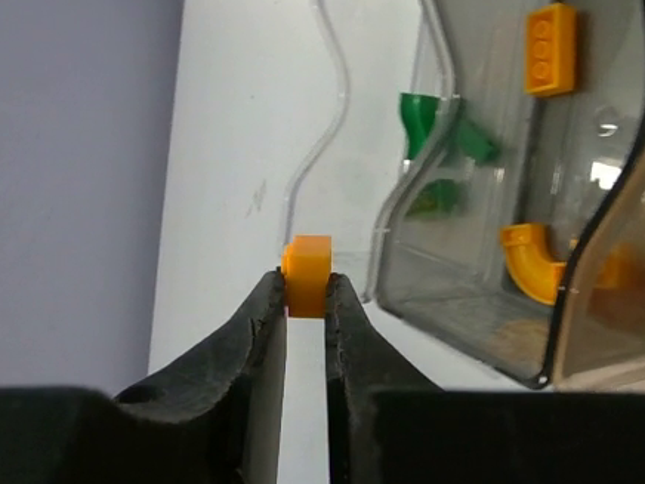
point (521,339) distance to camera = 19.1 cm
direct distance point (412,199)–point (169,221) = 48.4 cm
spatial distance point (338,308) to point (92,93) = 61.5 cm
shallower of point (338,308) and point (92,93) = point (338,308)
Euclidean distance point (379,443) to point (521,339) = 16.7 cm
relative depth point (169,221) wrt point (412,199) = 43.8 cm
